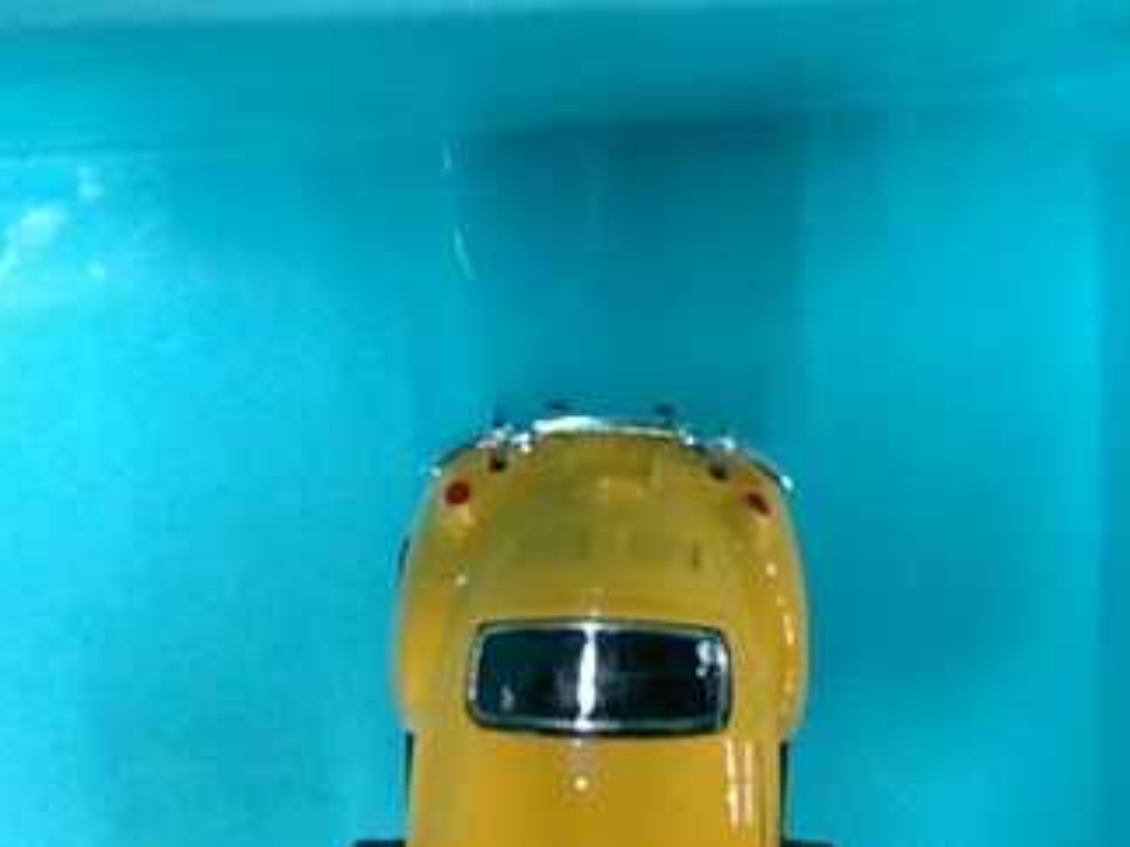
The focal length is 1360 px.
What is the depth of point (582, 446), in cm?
15.5
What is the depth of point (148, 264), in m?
0.182
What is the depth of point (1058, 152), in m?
0.220
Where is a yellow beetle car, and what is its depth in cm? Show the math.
Pixel: (599, 645)
Opposite edges: (411, 823), (779, 828)
Size in the image = √((779 − 411)² + (828 − 823)²) = 368 px
Physical size ≈ 3.8 cm
Depth = focal length × physical size ÷ size in the image = 1360 × 3.8 ÷ 368 = 14.0 cm
